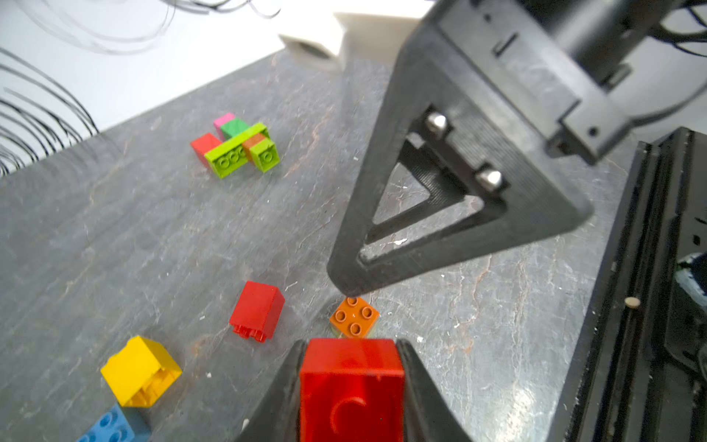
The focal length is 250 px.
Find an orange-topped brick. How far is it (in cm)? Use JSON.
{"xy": [354, 318], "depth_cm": 21.2}
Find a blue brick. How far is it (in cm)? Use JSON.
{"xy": [121, 425], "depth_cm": 19.0}
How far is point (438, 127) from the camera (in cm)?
7.0
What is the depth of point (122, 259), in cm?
29.1
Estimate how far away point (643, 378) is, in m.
0.22
